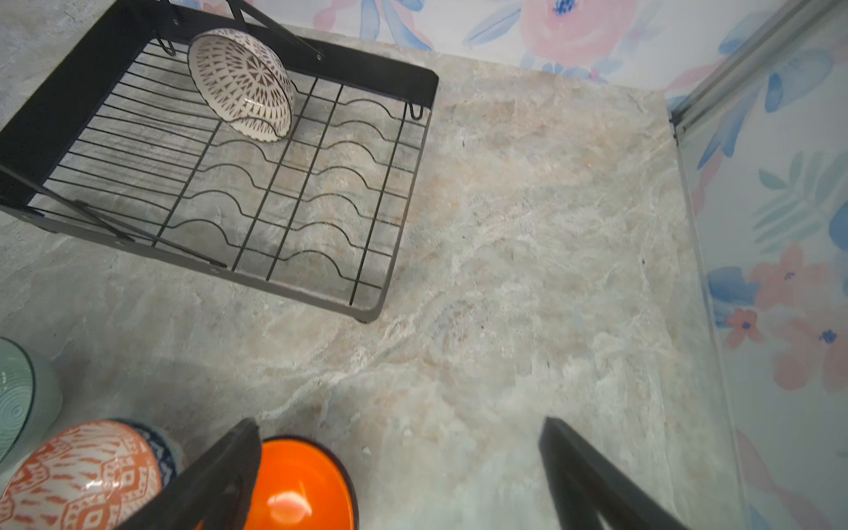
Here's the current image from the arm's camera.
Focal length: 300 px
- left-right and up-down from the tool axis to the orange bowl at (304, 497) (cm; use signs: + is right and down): (-7, 18)
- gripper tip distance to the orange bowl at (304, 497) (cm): 20
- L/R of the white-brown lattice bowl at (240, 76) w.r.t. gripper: left
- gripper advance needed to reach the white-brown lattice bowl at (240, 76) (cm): 35
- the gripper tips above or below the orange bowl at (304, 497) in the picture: above
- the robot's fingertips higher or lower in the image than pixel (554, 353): lower
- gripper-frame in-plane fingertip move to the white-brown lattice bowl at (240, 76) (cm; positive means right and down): (-19, -12)
